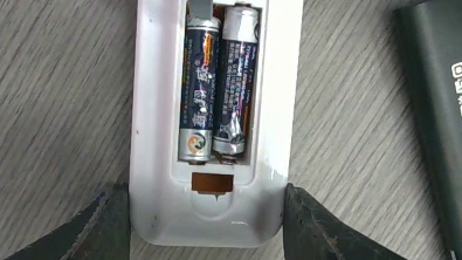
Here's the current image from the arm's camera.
End to end, the dark battery at 202,32 spans about 4.1 cm.
